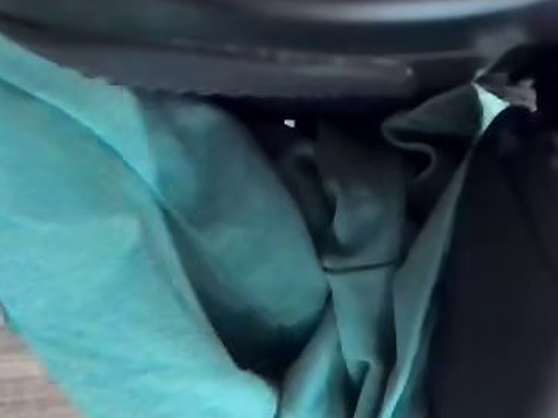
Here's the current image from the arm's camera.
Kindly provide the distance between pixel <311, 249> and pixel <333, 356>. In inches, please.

0.7 inches.

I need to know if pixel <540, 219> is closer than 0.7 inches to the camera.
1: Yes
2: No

2

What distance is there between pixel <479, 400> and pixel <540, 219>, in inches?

1.1 inches.

